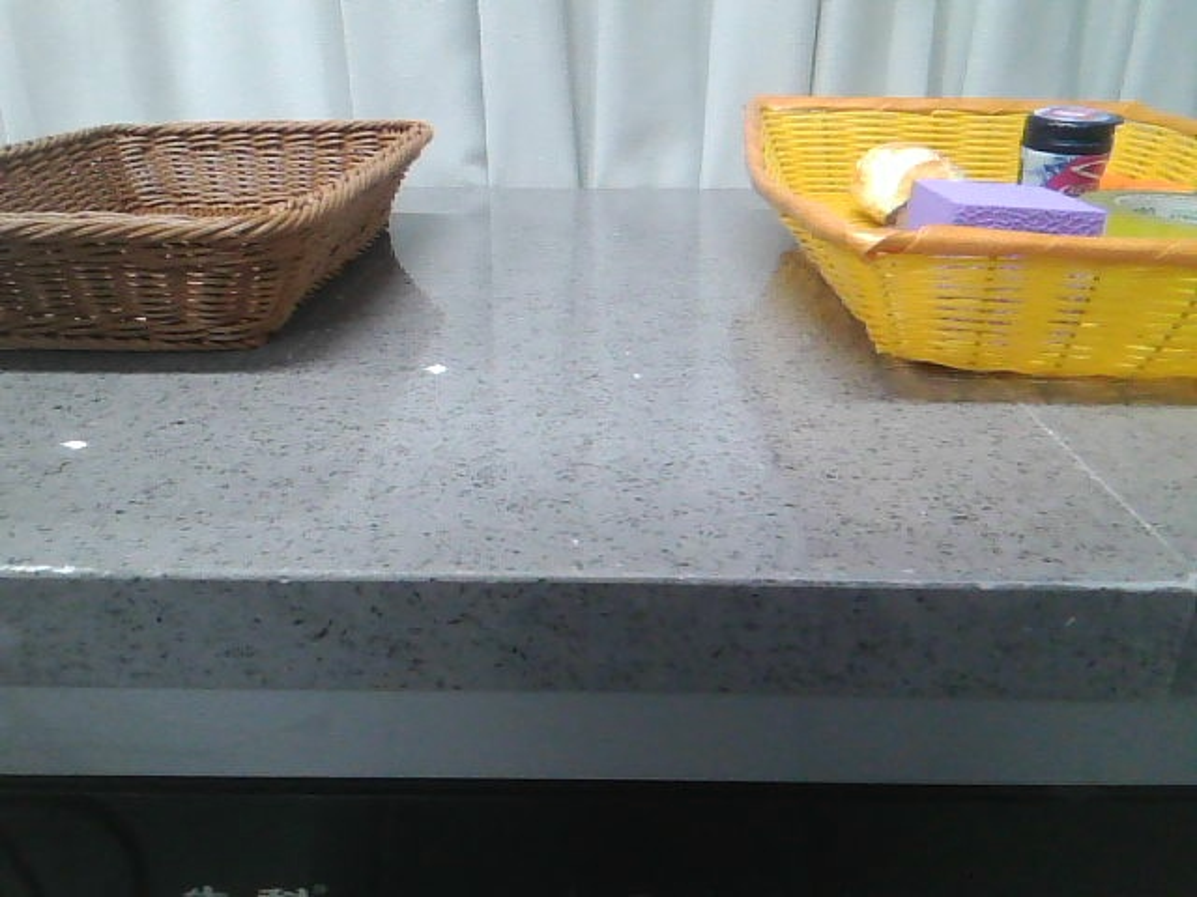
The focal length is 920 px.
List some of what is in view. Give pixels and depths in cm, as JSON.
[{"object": "white curtain", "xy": [509, 94], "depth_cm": 79.8}, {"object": "brown wicker basket", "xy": [326, 189], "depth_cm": 66.9}]
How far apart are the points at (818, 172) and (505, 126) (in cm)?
29.3
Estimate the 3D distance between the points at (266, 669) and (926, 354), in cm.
27.1
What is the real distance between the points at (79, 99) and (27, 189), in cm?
32.8
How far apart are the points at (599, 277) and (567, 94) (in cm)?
17.3
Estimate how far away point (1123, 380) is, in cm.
37.0
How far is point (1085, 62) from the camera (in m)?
0.823
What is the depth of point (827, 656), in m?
0.258
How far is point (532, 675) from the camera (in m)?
0.262
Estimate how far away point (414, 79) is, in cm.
79.9
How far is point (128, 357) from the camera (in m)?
0.411
